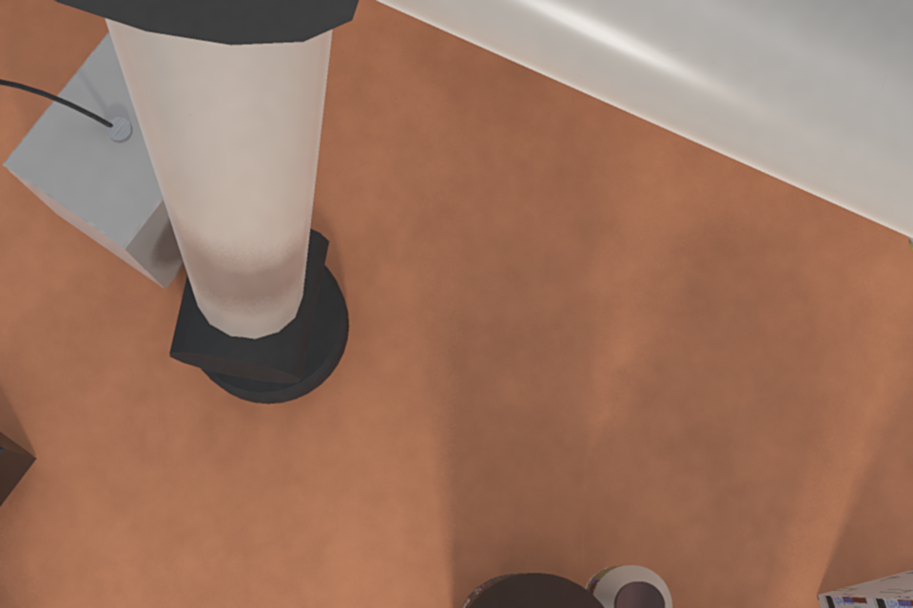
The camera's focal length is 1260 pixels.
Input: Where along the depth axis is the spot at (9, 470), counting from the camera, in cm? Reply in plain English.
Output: 87.2 cm or so.
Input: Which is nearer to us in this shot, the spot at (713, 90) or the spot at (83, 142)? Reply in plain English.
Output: Looks like the spot at (713, 90).
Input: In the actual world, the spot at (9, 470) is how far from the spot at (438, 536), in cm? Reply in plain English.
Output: approx 30.0 cm
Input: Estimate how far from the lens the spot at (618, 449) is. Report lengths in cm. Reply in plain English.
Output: 90.8 cm from the camera.
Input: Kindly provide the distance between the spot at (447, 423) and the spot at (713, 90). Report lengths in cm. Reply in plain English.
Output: I get 65.6 cm.
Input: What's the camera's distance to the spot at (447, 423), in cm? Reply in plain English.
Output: About 91.2 cm from the camera.
